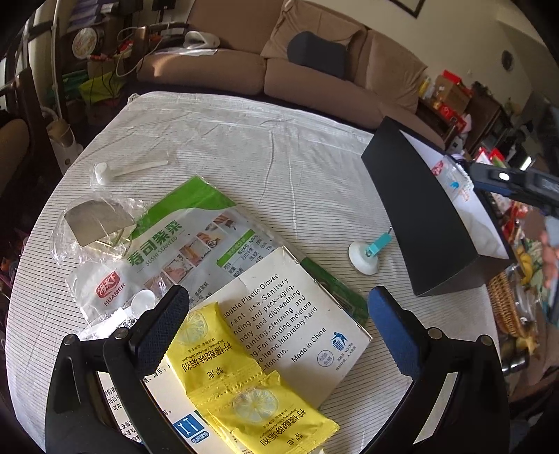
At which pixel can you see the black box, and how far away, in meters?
(419, 217), 0.278 meters

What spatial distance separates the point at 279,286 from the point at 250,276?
0.026 metres

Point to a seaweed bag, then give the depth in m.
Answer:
[182,238], 0.208 m

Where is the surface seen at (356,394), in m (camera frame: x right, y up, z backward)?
(0.081, -0.173, -0.161)

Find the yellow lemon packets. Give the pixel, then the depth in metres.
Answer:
(245,395), 0.114 metres

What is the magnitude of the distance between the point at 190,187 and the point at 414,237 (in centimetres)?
32.9

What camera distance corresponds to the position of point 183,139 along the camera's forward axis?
318 mm

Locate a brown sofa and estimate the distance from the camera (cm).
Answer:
(314,80), 86.1 cm

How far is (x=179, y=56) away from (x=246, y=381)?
1.108 metres

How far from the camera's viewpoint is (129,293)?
16.0 cm

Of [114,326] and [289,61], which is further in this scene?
[289,61]

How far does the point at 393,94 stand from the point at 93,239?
1745 millimetres

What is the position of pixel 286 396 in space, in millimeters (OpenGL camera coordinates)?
(6, -118, -116)

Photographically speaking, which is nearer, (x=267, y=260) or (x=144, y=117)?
(x=267, y=260)

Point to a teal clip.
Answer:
[365, 257]

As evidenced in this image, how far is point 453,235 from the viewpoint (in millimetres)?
213

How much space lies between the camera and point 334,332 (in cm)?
17.0

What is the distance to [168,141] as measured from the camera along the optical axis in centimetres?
30.6

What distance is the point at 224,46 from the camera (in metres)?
0.967

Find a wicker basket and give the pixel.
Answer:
[503, 307]

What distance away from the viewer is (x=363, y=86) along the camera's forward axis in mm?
1202

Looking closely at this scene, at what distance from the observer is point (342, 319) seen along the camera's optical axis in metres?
0.178

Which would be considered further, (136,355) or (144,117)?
(144,117)
